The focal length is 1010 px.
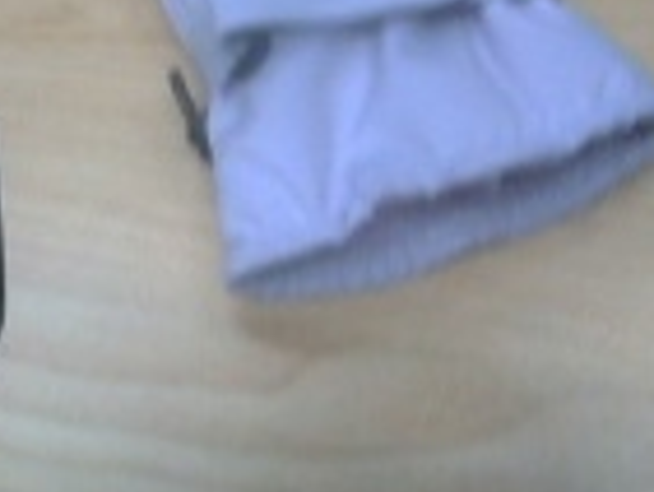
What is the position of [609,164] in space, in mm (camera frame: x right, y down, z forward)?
(70, -21, 254)

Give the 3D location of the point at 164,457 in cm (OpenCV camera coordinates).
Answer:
(-3.6, 4.6, 22.9)

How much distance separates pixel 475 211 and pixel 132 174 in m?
0.09

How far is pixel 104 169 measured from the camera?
0.887 feet

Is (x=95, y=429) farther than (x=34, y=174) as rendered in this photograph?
No

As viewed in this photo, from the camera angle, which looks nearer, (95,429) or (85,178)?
(95,429)

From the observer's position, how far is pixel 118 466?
22.8 cm

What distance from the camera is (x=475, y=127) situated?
0.760 feet

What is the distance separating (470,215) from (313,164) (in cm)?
4.3

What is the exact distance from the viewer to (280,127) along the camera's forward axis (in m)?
0.24

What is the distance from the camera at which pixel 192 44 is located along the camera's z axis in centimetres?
26.7

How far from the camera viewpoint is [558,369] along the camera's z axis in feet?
0.79

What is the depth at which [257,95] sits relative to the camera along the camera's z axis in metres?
0.24

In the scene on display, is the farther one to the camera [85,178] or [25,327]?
[85,178]

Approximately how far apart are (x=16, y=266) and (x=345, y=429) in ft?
0.30

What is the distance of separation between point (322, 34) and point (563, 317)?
9.0cm

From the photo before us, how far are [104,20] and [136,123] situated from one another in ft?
0.14

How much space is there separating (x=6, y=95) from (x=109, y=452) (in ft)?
0.37

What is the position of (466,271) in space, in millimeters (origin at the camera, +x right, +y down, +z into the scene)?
(34, 6, 254)

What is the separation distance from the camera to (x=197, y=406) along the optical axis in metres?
0.24

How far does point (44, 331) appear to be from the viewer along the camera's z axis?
0.805 ft
